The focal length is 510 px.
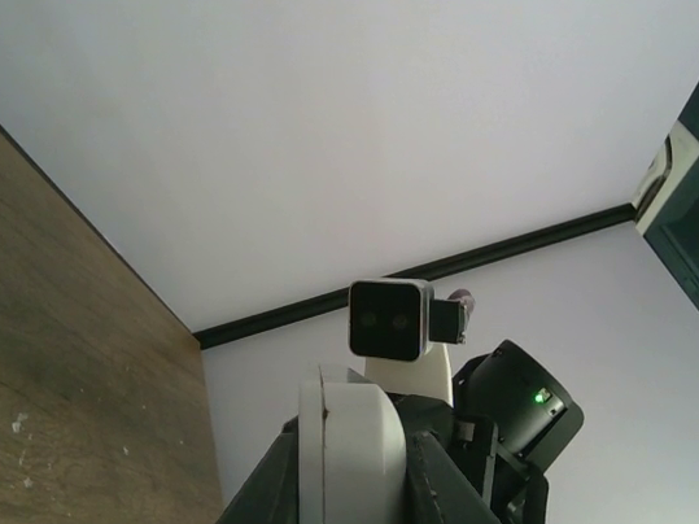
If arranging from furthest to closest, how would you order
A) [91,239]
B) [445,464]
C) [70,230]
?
1. [91,239]
2. [70,230]
3. [445,464]

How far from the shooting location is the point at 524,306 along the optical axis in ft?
3.270

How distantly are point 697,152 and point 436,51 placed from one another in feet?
7.778

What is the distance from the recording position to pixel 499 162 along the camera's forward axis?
2.769 ft

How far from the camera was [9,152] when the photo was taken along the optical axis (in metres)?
0.513

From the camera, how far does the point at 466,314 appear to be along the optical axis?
10.80 inches

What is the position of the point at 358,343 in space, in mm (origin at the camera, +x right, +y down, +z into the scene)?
(5, 44, 275)

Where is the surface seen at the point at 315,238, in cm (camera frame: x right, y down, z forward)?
(-5.7, -4.0, 86.4)

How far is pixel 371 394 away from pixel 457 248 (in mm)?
975

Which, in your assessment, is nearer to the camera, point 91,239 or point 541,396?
point 541,396

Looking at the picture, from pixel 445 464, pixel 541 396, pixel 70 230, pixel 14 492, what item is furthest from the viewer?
pixel 70 230

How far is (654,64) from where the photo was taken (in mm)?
763

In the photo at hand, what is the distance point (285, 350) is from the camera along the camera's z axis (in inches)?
39.37

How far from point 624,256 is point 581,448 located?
1.364 ft

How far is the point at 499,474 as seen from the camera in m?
0.315

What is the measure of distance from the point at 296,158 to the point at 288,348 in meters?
0.433

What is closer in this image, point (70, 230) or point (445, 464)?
point (445, 464)

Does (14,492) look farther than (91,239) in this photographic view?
No

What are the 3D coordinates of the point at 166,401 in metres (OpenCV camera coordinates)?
(-0.259, 0.198, 0.713)

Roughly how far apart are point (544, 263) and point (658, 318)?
0.764 feet

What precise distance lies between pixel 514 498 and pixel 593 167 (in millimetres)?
780

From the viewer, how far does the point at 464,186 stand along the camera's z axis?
87.0 centimetres

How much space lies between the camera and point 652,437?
847mm
